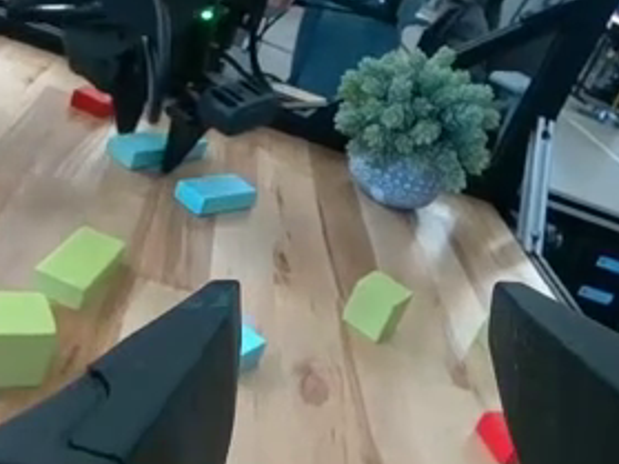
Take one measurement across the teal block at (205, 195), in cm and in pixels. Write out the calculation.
Physical size ≈ 6.2 cm
Endpoints: (176, 195), (254, 195)
Size in pixels = 254 - 176 = 78 px
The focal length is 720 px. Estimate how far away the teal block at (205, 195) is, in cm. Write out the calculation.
Depth = focal length × physical size / size in pixels = 720 × 6.2 / 78 = 57.2 cm
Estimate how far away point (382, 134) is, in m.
0.636
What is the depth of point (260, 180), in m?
0.630
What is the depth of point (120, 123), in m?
0.531
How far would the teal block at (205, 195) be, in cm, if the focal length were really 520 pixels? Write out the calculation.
Depth = focal length × physical size / size in pixels = 520 × 6.2 / 78 = 41.3 cm
